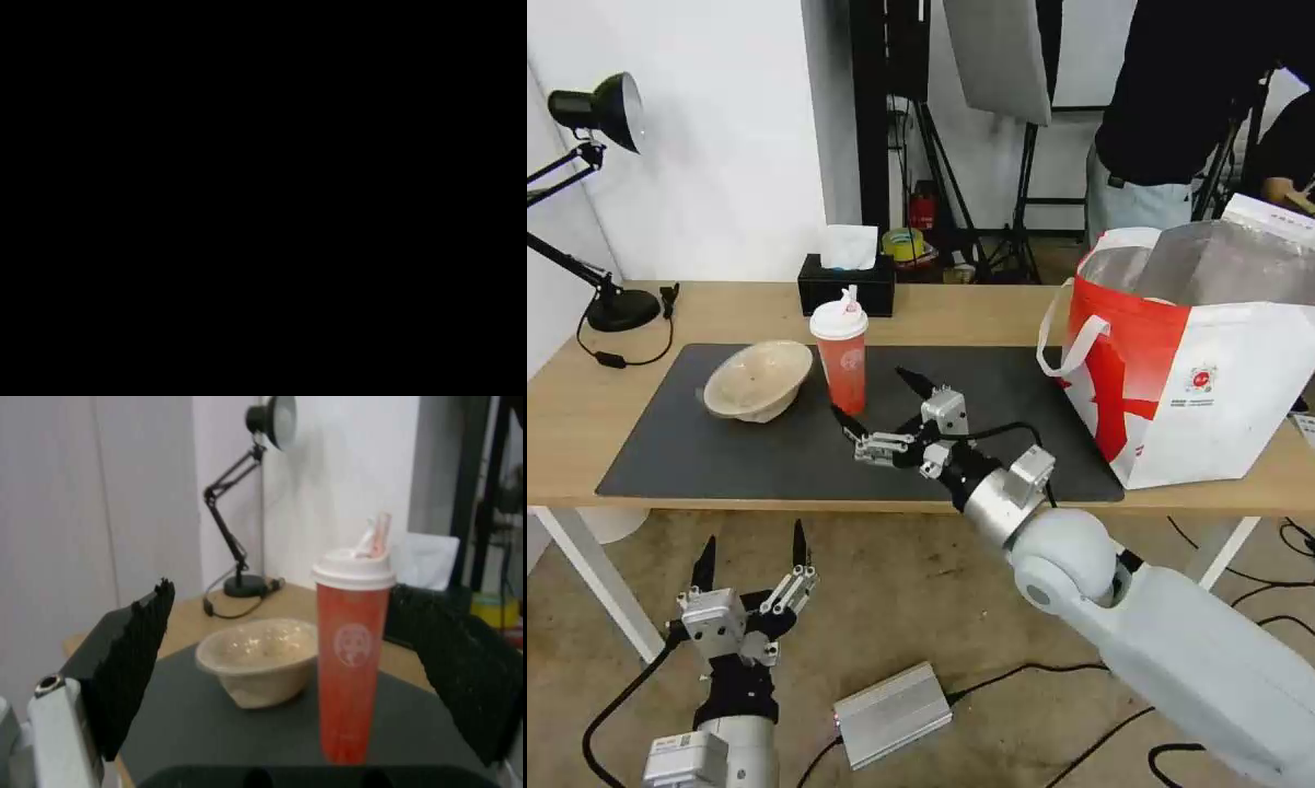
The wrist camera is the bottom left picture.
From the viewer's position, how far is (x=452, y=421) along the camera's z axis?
75.6 centimetres

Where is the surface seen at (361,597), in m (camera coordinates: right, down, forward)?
(0.098, 0.004, 0.255)

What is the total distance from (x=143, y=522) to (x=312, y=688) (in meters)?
0.933

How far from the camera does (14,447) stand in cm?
80.4

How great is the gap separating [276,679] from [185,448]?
105.8 centimetres

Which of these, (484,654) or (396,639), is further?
(396,639)

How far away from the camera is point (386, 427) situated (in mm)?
670

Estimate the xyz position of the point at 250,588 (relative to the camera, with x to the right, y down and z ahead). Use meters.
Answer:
(-0.031, -0.006, 0.826)

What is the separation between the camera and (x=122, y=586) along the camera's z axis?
41.94 inches

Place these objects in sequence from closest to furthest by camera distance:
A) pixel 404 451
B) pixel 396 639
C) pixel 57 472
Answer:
pixel 396 639 → pixel 404 451 → pixel 57 472

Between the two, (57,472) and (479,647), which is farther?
(57,472)

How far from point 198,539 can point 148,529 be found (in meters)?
0.238

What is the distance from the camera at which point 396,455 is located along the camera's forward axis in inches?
26.12

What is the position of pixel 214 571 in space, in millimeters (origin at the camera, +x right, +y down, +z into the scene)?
(-218, -69, 1258)

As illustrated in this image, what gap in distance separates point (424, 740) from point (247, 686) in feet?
0.784

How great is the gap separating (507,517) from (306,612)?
1.876 m

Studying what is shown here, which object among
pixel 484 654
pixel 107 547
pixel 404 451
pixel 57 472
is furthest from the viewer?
pixel 107 547

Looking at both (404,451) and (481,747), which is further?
(404,451)

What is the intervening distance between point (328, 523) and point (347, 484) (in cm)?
10.5

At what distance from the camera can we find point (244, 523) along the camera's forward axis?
1060 mm

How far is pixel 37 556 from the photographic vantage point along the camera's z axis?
34.27 inches

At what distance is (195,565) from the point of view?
128.3 centimetres

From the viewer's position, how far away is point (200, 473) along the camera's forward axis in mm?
1220
